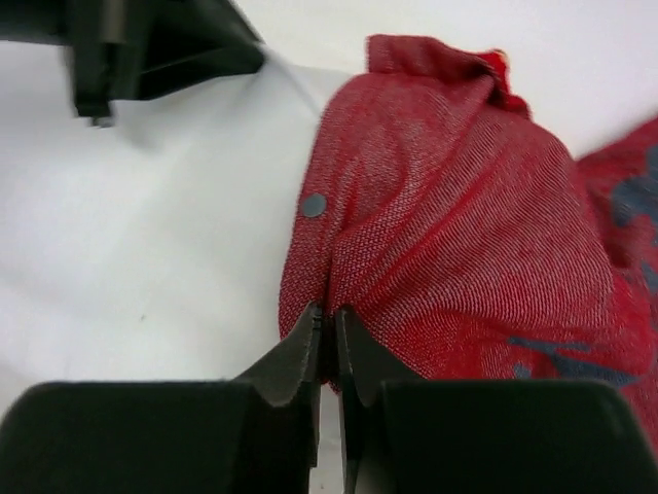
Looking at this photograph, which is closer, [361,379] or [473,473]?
[473,473]

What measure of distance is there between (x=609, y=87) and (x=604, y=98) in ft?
0.034

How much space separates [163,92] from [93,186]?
0.134m

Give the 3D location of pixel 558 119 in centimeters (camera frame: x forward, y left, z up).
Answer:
(34.6, -19.4, 11.2)

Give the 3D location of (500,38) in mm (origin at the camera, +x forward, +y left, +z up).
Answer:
(371, -154, 195)

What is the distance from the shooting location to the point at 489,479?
0.029 meters

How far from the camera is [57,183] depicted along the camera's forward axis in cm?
30.1

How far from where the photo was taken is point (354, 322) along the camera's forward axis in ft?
0.395

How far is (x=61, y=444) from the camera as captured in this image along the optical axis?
0.102ft

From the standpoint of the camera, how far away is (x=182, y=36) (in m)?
0.183

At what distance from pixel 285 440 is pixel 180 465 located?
2.3cm

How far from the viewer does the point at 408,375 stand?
3.24 inches

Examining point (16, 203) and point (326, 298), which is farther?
point (16, 203)

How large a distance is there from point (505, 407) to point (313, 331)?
0.269 ft

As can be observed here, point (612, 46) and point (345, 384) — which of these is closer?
point (345, 384)

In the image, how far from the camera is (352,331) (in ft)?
0.364

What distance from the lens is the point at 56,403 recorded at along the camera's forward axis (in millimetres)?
33
